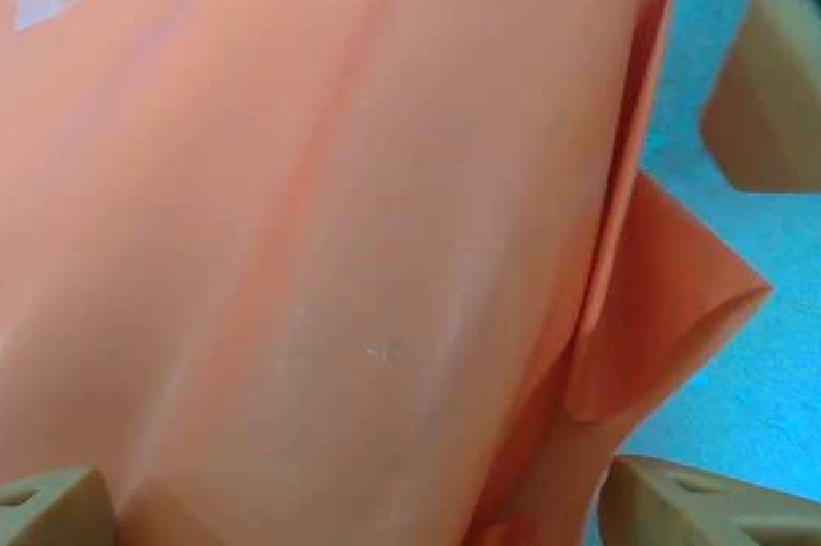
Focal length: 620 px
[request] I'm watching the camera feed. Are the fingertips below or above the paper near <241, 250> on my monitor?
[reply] Below.
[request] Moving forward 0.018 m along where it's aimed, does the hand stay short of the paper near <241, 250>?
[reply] Yes.
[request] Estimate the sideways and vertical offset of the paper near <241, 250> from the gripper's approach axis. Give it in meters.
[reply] Left 0.020 m; up 0.025 m.
